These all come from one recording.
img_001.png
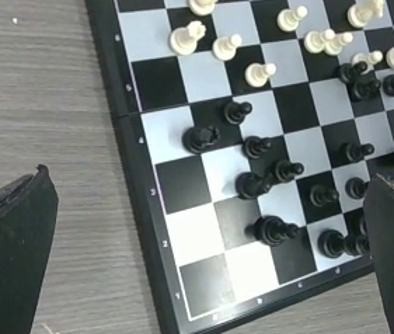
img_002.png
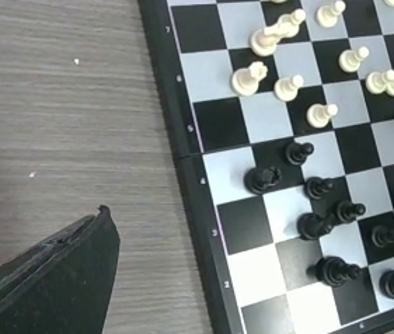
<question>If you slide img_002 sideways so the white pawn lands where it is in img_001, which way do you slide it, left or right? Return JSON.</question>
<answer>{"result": "left"}</answer>
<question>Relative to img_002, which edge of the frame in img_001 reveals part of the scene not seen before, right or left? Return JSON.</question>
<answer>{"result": "right"}</answer>
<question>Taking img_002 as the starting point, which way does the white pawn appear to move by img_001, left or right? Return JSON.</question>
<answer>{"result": "left"}</answer>
